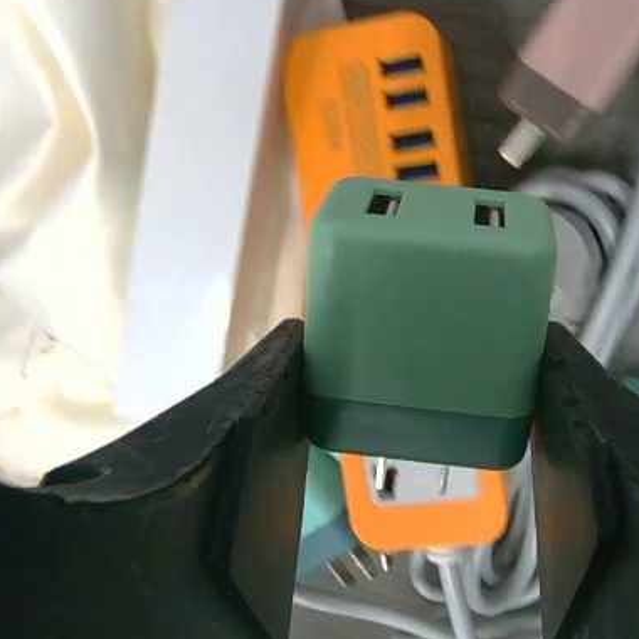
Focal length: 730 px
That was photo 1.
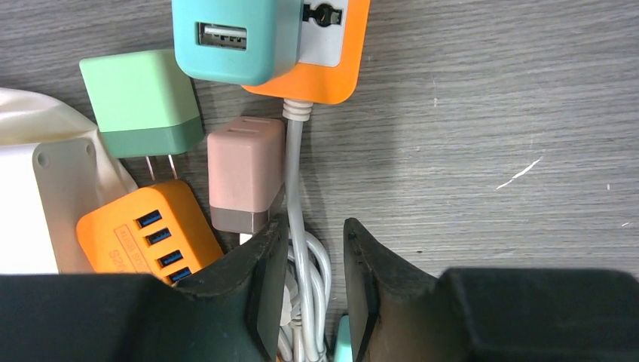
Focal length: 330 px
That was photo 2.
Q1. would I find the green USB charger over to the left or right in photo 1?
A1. right

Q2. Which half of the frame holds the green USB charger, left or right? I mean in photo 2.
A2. left

